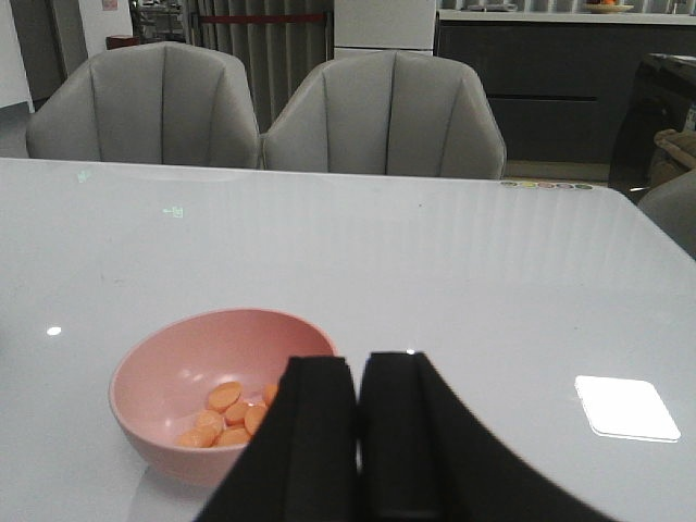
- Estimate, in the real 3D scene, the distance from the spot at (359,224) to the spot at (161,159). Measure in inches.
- ~27.7in
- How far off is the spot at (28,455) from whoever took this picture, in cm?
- Maybe 33.7cm.
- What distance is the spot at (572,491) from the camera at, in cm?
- That's 31.8cm.
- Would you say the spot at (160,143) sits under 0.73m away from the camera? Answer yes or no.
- no
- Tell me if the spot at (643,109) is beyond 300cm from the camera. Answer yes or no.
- no
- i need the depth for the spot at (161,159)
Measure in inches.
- Roughly 47.8in from the viewpoint.
